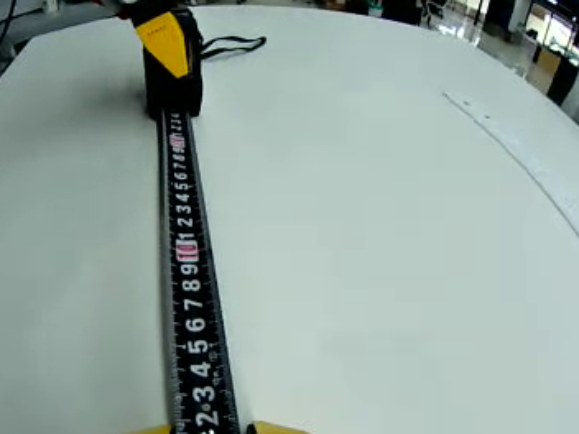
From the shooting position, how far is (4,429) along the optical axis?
0.089m

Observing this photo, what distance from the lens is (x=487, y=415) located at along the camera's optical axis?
138 mm

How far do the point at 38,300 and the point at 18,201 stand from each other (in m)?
0.088

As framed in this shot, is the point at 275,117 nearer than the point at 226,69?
Yes

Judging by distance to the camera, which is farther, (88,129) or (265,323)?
(88,129)

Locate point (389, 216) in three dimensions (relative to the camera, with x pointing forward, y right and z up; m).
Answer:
(0.224, 0.066, 0.002)

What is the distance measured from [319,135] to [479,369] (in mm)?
205

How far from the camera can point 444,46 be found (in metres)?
0.717

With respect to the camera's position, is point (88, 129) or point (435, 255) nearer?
point (435, 255)

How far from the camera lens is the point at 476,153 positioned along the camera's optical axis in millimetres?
324

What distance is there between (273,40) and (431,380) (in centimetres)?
46.8

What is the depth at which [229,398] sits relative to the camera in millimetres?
112

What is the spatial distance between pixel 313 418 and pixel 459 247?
0.153m

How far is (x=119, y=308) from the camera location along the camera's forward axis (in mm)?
145

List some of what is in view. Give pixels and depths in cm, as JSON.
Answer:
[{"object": "case", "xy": [173, 84], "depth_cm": 24.8}, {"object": "blade", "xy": [189, 275], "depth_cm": 15.3}]

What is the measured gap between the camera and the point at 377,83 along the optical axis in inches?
15.63

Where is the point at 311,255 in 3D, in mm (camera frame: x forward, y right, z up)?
(188, 12, -21)

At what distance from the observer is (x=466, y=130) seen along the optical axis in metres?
0.359
